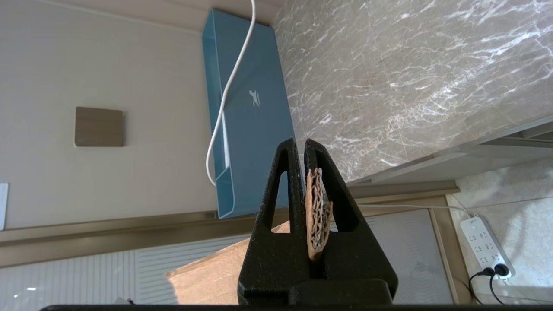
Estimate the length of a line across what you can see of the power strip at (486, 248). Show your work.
True size ≈ 10.2 cm
Endpoints: (475, 255), (498, 242)
Size in pixels = √((498 - 475)² + (255 - 242)²) = 26 px
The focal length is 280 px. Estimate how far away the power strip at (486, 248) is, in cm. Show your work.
Distance = focal length · true size / size in pixels = 280 · 10.2 / 26 = 109.8 cm
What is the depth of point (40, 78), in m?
0.645
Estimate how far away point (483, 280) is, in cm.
112.8
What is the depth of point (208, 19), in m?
0.815
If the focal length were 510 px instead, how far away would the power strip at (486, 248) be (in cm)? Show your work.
Distance = focal length · true size / size in pixels = 510 · 10.2 / 26 = 200.1 cm
